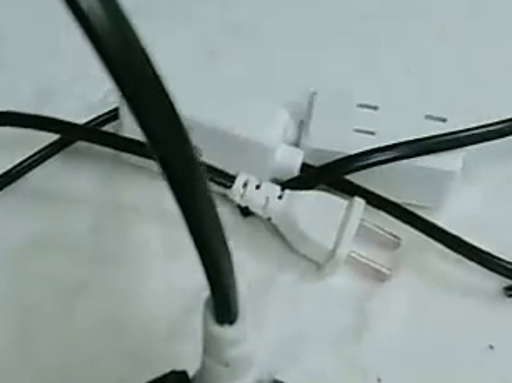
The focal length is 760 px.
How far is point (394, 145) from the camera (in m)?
0.223
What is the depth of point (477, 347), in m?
0.209
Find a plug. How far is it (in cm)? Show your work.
Pixel: (322, 225)
Edge pixels: (306, 257), (320, 192)
Apparent span = √((320 − 306)² + (257 − 192)²) = 66 px
Actual span ≈ 2.1 cm
Distance = focal length × actual span ÷ apparent span = 760 × 2.1 ÷ 66 = 24.2 cm
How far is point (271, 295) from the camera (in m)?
0.218
